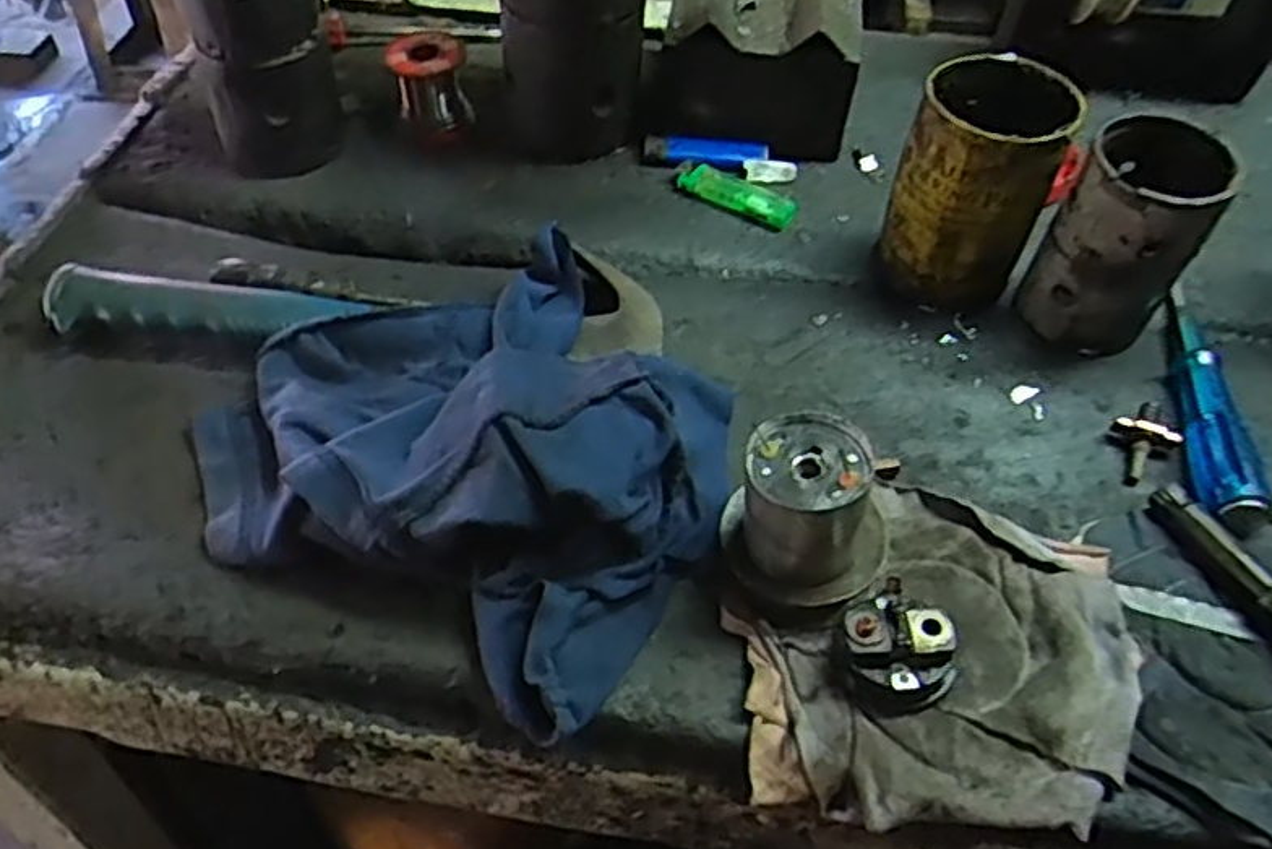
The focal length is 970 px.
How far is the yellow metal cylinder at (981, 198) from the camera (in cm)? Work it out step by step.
Edge pixels: (1020, 55), (935, 308)
Real size: about 14.5 cm
Apparent size = sqrt((1020 - 935)^2 + (308 - 55)^2) = 267 px
Distance from the camera = focal length * real size / apparent size = 970 * 14.5 / 267 = 52.7 cm
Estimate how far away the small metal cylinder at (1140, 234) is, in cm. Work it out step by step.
Edge pixels: (1186, 121), (1067, 352)
Real size: about 13.5 cm
Apparent size = sqrt((1186 - 1067)^2 + (352 - 121)^2) = 260 px
Distance from the camera = focal length * real size / apparent size = 970 * 13.5 / 260 = 50.4 cm
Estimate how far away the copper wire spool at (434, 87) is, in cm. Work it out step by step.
Edge pixels: (430, 31), (430, 144)
Real size: about 7.6 cm
Apparent size = 144 - 31 = 113 px
Distance from the camera = focal length * real size / apparent size = 970 * 7.6 / 113 = 65.2 cm
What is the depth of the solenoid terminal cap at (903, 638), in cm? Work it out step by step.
Edge pixels: (895, 577), (895, 715)
Real size: about 5.6 cm
Apparent size = 715 - 577 = 138 px
Distance from the camera = focal length * real size / apparent size = 970 * 5.6 / 138 = 39.4 cm
